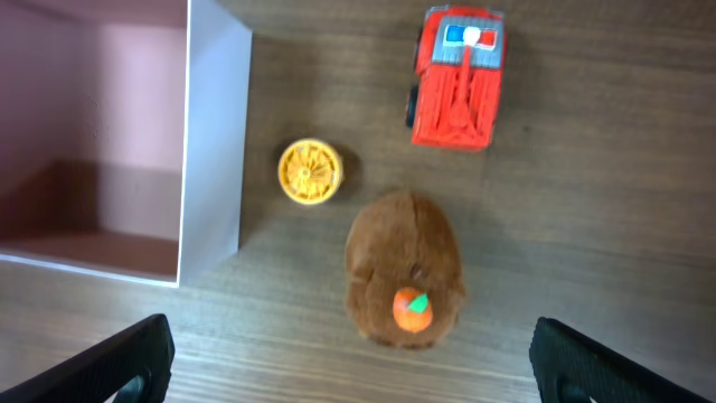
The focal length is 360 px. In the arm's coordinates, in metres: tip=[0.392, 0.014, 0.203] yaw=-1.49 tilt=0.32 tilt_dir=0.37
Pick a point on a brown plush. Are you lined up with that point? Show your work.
Brown plush: pixel (401, 245)
Going straight down, the gripper lands at: (375, 228)
Error right in the image ≈ 0.015 m
Error up in the image ≈ -0.007 m
Image right, in the arm's axes = (cos(yaw), sin(yaw)) = (cos(-1.49), sin(-1.49)) = (0.081, -0.997)
Image up, in the arm's axes = (-sin(yaw), cos(yaw)) = (0.997, 0.081)
Move = error right × image right + error up × image up = 0.015 × (0.081, -0.997) + (-0.007) × (0.997, 0.081) = (-0.006, -0.016) m
New position = tip + move = (0.392, 0.014) + (-0.006, -0.016) = (0.386, -0.002) m
Distance to move = √((-0.006)² + (-0.016)²) = 0.017 m
Lined up (within 0.02 m)? 0.017 < 0.02, so yes
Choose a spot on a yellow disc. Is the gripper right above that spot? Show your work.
Yellow disc: pixel (309, 163)
Going straight down, the gripper lands at: (375, 228)
Error right in the image ≈ -0.055 m
Error up in the image ≈ 0.040 m
Image right, in the arm's axes = (cos(yaw), sin(yaw)) = (cos(-1.49), sin(-1.49)) = (0.081, -0.997)
Image up, in the arm's axes = (-sin(yaw), cos(yaw)) = (0.997, 0.081)
Move = error right × image right + error up × image up = -0.055 × (0.081, -0.997) + 0.040 × (0.997, 0.081) = (0.035, 0.058) m
New position = tip + move = (0.392, 0.014) + (0.035, 0.058) = (0.427, 0.072) m
Distance to move = √(0.035² + 0.058²) = 0.068 m
Lined up (within 0.02 m)? 0.068 ≥ 0.02, so no
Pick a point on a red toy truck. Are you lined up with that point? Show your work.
Red toy truck: pixel (461, 45)
Going straight down, the gripper lands at: (375, 228)
Error right in the image ≈ 0.050 m
Error up in the image ≈ 0.113 m
Image right, in the arm's axes = (cos(yaw), sin(yaw)) = (cos(-1.49), sin(-1.49)) = (0.081, -0.997)
Image up, in the arm's axes = (-sin(yaw), cos(yaw)) = (0.997, 0.081)
Move = error right × image right + error up × image up = 0.050 × (0.081, -0.997) + 0.113 × (0.997, 0.081) = (0.117, -0.041) m
New position = tip + move = (0.392, 0.014) + (0.117, -0.041) = (0.509, -0.027) m
Distance to move = √(0.117² + (-0.041)²) = 0.124 m
Lined up (within 0.02 m)? 0.124 ≥ 0.02, so no
